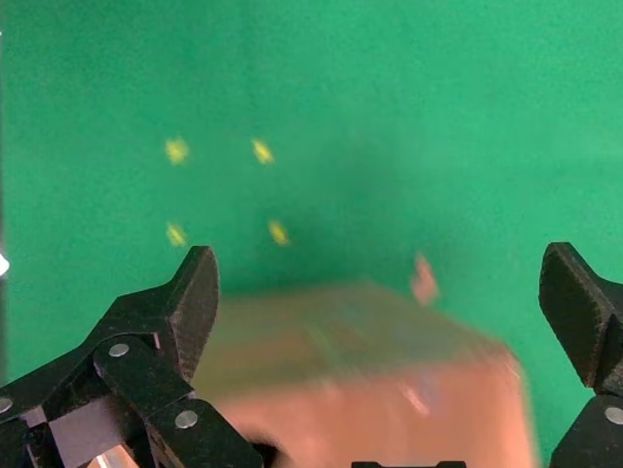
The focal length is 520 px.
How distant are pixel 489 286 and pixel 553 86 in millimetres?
167

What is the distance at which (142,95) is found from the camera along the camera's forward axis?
1.305 feet

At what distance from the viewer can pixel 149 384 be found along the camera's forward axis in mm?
92

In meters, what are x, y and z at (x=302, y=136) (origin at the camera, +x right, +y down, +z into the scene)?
(-0.006, -0.075, 0.397)

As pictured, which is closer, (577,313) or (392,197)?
(577,313)

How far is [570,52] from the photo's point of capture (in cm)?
39.4

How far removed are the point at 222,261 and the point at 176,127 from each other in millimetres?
108

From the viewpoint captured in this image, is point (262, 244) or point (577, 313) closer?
point (577, 313)

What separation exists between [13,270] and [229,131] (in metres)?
0.19

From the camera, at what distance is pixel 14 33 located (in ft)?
1.31

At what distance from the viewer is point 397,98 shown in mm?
396

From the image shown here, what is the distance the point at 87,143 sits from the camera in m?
0.40

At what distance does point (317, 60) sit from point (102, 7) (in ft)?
0.55

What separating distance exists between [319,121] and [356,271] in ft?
0.39

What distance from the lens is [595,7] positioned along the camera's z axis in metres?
0.39

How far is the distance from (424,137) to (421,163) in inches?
0.80

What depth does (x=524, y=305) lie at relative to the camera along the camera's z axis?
0.40m

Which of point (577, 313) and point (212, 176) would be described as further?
point (212, 176)

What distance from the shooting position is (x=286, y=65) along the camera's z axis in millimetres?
396

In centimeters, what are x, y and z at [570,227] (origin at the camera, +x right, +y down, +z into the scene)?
(20.6, -0.5, 39.5)

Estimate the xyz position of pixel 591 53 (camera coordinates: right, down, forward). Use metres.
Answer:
(0.225, -0.144, 0.394)
